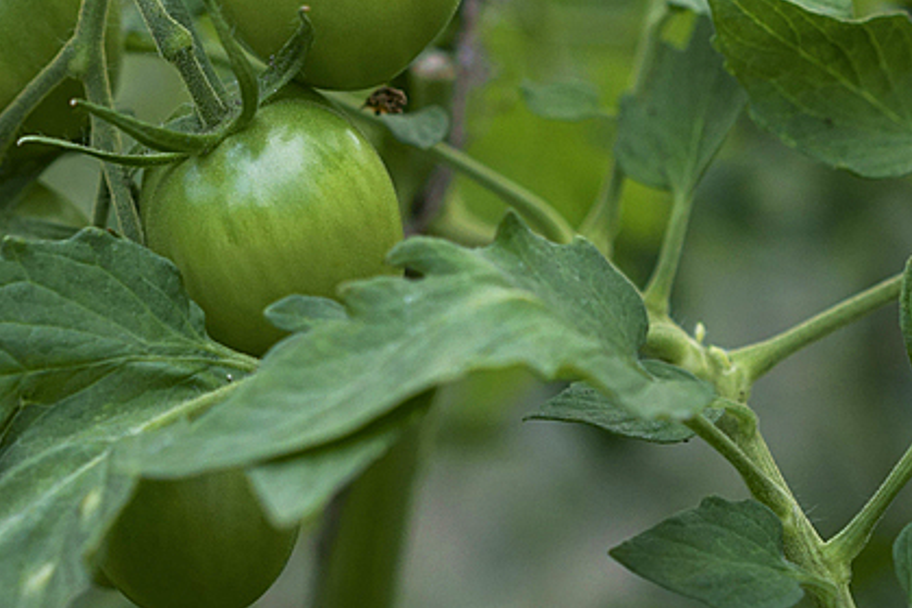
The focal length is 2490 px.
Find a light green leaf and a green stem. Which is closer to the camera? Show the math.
Light green leaf: at (434, 347), depth: about 39.5 cm
Green stem: at (656, 7), depth: about 56.9 cm
Comparison: 39.5 < 56.9
Closer: light green leaf
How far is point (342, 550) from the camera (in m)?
0.617
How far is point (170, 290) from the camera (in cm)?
44.8
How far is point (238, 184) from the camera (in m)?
0.454
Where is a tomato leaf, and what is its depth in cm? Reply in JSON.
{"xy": [3, 349], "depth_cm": 44.5}
